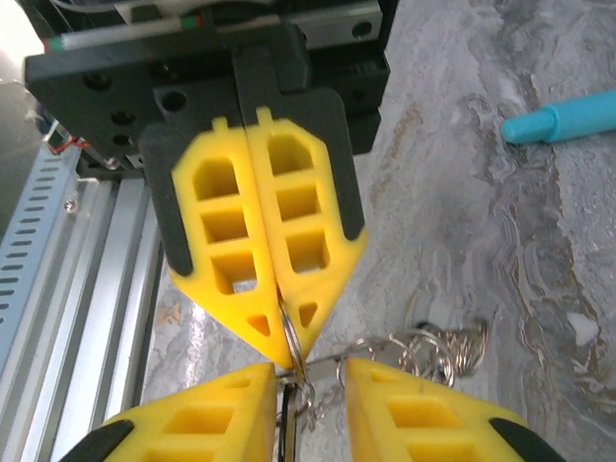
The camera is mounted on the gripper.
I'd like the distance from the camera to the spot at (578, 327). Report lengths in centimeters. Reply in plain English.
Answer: From where the picture was taken, the spot at (578, 327) is about 25.2 cm away.
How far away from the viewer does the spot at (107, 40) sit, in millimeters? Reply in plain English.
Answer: The z-distance from the camera to the spot at (107, 40) is 98 mm.
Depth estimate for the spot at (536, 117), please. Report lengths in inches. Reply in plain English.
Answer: The camera sees the spot at (536, 117) at a depth of 12.2 in.
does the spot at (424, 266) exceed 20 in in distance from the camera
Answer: no
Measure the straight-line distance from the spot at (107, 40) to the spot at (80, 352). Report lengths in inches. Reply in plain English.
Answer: Between the spot at (107, 40) and the spot at (80, 352), the distance is 9.4 in.
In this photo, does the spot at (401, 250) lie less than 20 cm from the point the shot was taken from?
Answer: no
